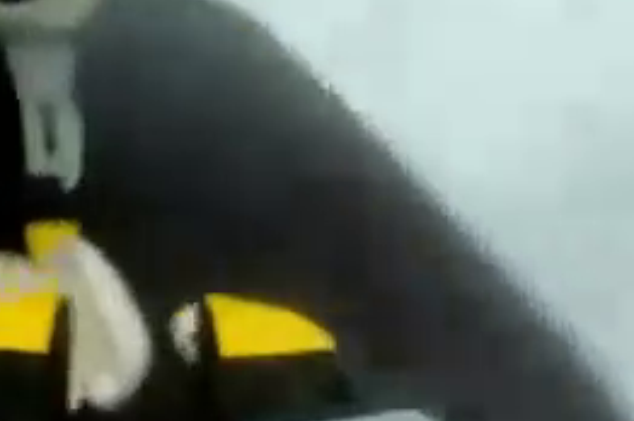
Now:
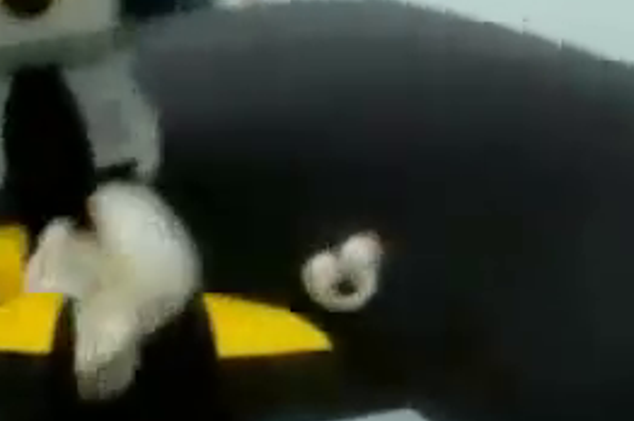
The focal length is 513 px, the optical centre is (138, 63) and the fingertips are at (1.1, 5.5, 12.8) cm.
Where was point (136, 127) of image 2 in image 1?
[66, 137]
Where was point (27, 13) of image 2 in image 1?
out of view
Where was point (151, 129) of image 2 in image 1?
[77, 142]
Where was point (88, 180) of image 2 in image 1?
[20, 189]
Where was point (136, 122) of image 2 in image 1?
[67, 132]
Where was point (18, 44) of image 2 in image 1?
out of view
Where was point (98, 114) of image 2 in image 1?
[34, 112]
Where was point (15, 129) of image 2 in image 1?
out of view
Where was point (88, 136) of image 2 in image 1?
[23, 136]
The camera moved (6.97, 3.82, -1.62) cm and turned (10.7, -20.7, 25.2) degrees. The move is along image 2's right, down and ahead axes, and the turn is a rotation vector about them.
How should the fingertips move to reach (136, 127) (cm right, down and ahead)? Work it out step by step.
Same point in image 1: (66, 137)
Lens distortion: small
Corrected for the turn = (66, 137) rotated by (-10.7, 20.7, -25.2) degrees = (314, 224)
Shift in x = 314 − 136 = 178 px
Pixels from centre = 314 − 138 = 176 px
Depth = (focal length × move right − pixels from centre × move ahead) / shift = (513 × 6.97 − 176 × (-1.62)) / 178 = (3575.61 − (-285.12)) / 178 = 3860.73 / 178 = 21.7 cm
Right of the camera = (x − centre x) × depth / focal length = (136 − 138) × 21.7 / 513 = -0.1 cm
Down from the camera = (y − centre y) × depth / focal length = (127 − 63) × 21.7 / 513 = 2.7 cm
From the fingertips = (right, down, depth) − fingertips = (-0.1, 2.7, 21.7) − (1.1, 5.5, 12.8) = (-1.2, -2.8, 8.9) cm
Would the fingertips close on that exact spot? no
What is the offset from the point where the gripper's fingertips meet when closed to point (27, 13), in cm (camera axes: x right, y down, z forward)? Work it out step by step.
Same point in image 1: out of view, so can't triangulate
Estimated depth ≈ 21.9 cm
Right of the camera = (x − centre x) × depth / focal length = (27 − 138) × 21.9 / 513 = -4.7 cm
Down from the camera = (y − centre y) × depth / focal length = (13 − 63) × 21.9 / 513 = -2.1 cm
From the fingertips = (right, down, depth) − fingertips = (-4.7, -2.1, 21.9) − (1.1, 5.5, 12.8) = (-5.8, -7.6, 9.1) cm
Would the fingertips close on that exact spot? no
